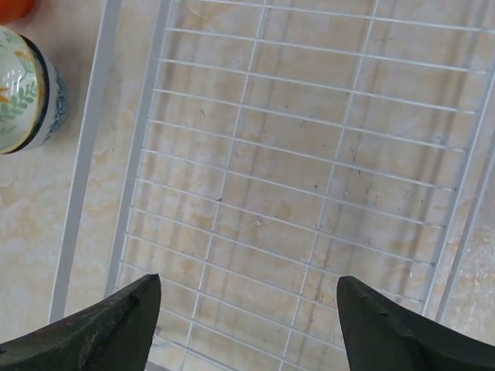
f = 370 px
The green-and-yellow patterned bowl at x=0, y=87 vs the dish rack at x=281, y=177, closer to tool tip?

the dish rack

